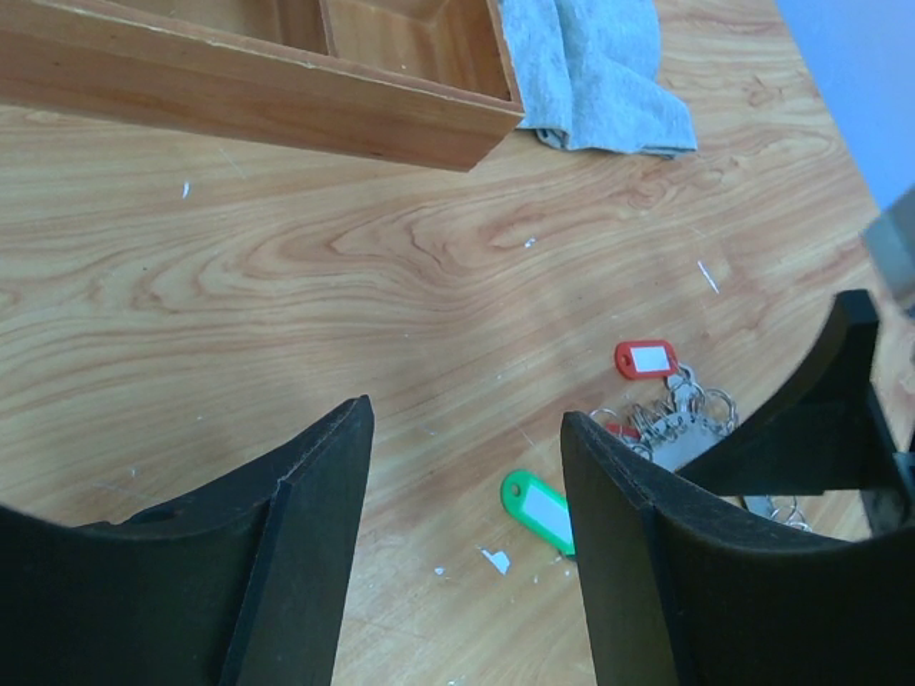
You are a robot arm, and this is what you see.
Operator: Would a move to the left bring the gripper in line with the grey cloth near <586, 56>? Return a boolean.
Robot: False
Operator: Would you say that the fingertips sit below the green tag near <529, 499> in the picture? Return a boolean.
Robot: False
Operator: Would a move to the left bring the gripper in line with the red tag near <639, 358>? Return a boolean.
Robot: False
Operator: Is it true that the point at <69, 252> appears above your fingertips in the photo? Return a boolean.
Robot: True
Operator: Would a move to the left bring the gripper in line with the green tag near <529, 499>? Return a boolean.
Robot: False
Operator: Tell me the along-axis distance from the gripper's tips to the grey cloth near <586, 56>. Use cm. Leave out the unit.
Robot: 26.4
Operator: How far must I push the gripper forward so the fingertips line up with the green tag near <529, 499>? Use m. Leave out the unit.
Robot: 0.025
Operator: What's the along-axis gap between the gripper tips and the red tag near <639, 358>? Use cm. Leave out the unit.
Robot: 11.7
